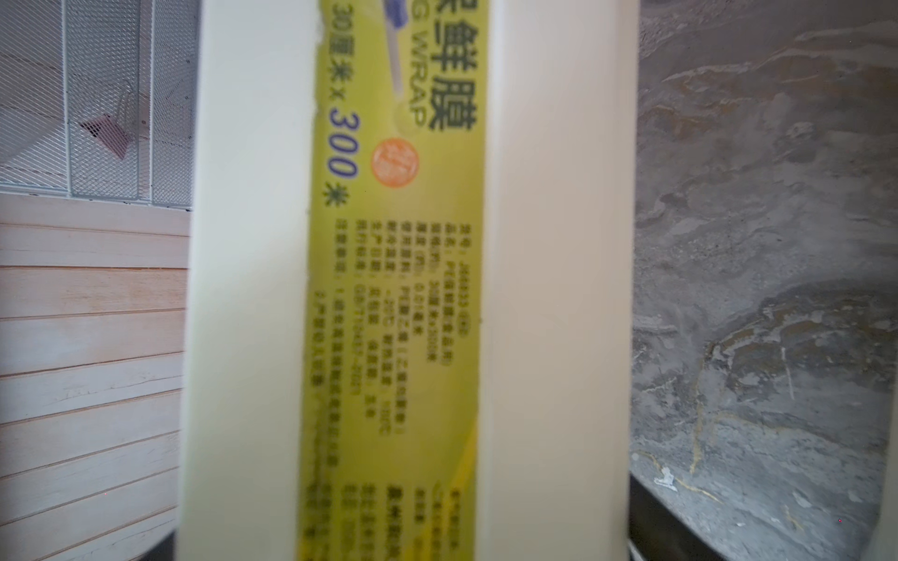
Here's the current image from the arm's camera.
<question>Vertical misalignment, gripper frame, to the yellow-green label at x=388, y=158: how much and which way? I need it in mm.</question>
<answer>80 mm up</answer>
<question>Estimate the left/right move needed to align the gripper with the yellow-green label at x=388, y=158. I need it in mm.</question>
<answer>8 mm to the left</answer>
<question>In this picture, how far from the camera is the yellow-green label at x=388, y=158? I need it in mm.</question>
<answer>56 mm</answer>
